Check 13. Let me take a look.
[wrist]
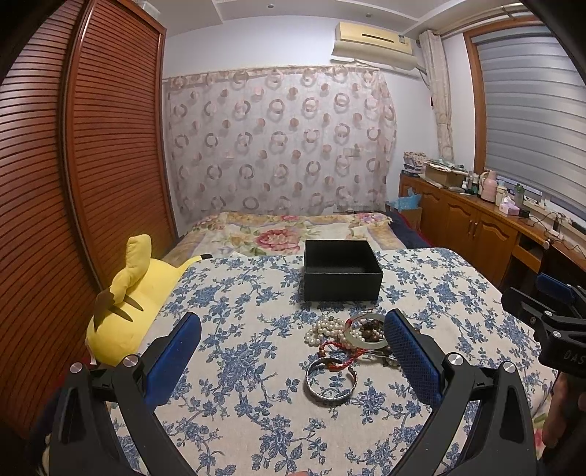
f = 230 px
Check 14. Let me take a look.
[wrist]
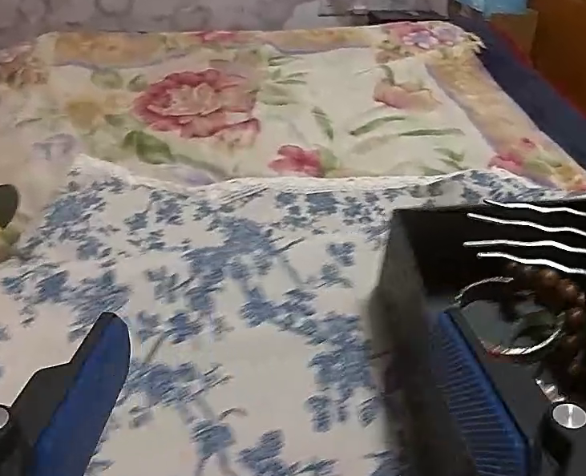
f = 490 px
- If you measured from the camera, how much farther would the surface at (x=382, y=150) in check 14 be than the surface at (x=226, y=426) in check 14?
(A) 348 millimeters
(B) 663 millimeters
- (B) 663 millimeters
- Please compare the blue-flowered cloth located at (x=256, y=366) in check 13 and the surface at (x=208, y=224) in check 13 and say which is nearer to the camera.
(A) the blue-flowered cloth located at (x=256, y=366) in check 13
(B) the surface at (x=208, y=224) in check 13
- (A) the blue-flowered cloth located at (x=256, y=366) in check 13
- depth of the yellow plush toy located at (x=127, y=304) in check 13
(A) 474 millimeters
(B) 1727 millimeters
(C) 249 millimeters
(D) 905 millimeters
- (A) 474 millimeters
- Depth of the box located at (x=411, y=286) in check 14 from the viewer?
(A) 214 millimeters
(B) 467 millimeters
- (A) 214 millimeters
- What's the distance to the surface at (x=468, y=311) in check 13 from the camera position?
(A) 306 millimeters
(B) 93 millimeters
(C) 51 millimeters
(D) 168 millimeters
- (A) 306 millimeters
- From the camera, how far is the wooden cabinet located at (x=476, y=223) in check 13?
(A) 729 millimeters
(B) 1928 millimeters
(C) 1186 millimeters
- (C) 1186 millimeters
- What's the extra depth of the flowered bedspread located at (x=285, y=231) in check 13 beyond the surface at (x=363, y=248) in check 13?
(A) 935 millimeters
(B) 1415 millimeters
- (A) 935 millimeters
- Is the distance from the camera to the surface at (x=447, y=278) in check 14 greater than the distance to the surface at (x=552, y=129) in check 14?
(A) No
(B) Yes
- (A) No
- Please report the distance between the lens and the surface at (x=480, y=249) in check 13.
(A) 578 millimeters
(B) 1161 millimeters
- (B) 1161 millimeters
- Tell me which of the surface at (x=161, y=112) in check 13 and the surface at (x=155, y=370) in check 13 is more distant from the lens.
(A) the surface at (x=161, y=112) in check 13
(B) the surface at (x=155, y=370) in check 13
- (A) the surface at (x=161, y=112) in check 13
